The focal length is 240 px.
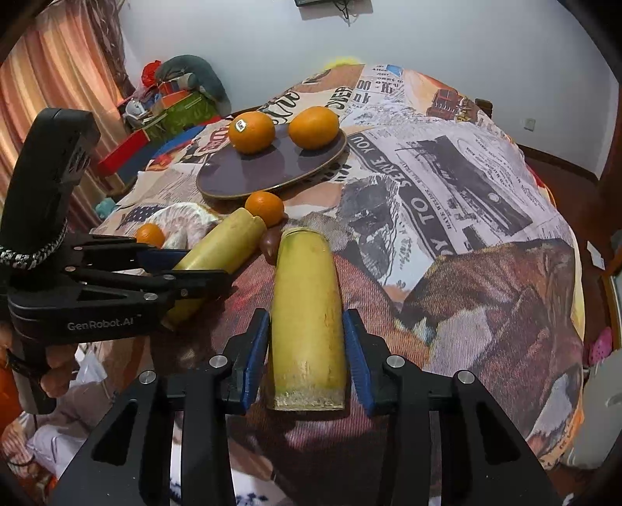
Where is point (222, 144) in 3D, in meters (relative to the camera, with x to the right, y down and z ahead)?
(-0.144, -0.200, 0.374)

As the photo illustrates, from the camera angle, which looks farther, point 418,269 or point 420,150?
point 420,150

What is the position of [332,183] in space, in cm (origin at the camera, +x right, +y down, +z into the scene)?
(2.8, -7.2, 22.2)

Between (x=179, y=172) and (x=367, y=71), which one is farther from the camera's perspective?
(x=367, y=71)

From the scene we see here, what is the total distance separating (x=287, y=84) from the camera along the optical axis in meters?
1.284

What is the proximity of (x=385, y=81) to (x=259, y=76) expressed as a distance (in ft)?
4.068

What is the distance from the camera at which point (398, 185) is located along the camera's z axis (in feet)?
0.660

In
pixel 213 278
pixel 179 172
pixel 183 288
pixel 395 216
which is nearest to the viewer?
pixel 183 288

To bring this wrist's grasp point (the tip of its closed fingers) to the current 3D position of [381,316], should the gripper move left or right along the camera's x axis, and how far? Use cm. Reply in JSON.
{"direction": "right", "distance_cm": 4.5}

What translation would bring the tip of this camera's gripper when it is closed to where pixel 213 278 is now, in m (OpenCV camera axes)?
(-0.059, -0.024, 0.016)

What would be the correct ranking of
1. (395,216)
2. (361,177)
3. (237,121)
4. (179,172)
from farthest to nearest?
1. (179,172)
2. (237,121)
3. (361,177)
4. (395,216)

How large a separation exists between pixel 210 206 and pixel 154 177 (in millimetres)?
290

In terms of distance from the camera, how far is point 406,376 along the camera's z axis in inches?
2.68

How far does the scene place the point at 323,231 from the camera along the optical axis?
0.621 feet

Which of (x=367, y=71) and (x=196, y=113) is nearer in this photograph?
(x=367, y=71)

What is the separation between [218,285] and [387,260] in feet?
0.375

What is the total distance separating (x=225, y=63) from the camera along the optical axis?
47.53 inches

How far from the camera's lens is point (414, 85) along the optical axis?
43.5 cm

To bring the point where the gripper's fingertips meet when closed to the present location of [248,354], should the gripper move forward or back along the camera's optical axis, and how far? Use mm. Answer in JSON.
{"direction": "back", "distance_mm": 45}

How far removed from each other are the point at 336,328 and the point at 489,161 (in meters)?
0.290

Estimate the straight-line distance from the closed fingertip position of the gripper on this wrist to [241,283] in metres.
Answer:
0.062

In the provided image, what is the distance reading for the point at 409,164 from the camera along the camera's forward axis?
22.3 cm

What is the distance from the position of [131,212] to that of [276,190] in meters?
0.250

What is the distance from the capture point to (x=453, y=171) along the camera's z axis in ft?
0.721

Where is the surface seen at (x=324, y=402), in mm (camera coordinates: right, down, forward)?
(8, 57, 83)

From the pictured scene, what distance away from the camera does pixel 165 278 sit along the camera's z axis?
116 mm

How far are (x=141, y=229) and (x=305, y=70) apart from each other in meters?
1.516
